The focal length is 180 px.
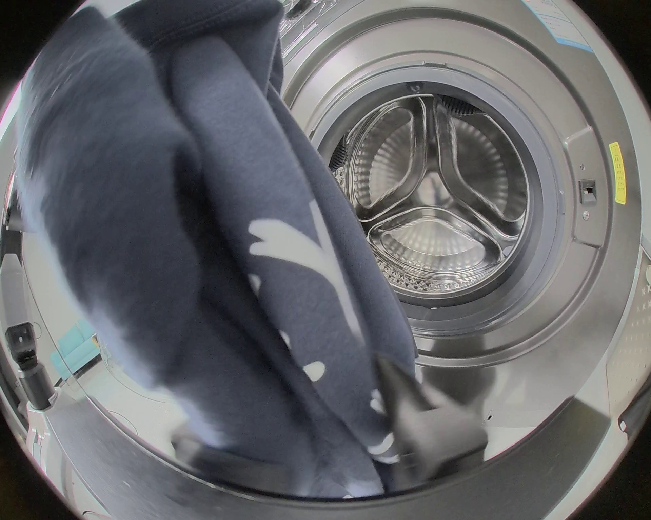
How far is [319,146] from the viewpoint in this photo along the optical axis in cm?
20.1

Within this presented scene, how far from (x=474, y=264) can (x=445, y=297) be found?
23.0 centimetres

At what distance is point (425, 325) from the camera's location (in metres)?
0.22

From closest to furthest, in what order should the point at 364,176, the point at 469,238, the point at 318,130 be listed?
the point at 318,130 → the point at 469,238 → the point at 364,176

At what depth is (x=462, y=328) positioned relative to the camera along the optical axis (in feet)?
0.58

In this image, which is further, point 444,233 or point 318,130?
point 444,233

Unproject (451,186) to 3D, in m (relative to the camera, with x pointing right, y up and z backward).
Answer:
(0.289, 0.170, -0.336)

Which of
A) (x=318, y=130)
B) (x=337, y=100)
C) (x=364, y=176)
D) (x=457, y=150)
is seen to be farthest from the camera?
(x=364, y=176)

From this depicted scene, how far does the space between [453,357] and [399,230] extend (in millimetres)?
363

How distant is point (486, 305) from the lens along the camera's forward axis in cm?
16.3

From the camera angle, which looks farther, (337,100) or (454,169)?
(454,169)

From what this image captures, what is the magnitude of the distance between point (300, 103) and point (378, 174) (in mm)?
312

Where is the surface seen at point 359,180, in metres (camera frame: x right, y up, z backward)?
(0.094, 0.226, -0.476)

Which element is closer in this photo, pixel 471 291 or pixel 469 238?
pixel 471 291

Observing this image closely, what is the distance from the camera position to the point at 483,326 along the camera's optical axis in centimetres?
15.8

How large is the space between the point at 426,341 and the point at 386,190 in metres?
0.38

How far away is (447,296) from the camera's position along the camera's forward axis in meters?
0.25

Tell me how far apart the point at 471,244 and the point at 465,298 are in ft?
0.77

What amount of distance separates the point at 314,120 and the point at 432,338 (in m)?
0.33

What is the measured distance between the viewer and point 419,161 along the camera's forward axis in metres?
0.35

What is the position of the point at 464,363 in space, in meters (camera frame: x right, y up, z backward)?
(0.196, -0.149, -0.188)

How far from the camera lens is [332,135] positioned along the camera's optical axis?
195mm

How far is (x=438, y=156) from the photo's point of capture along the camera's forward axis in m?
0.32
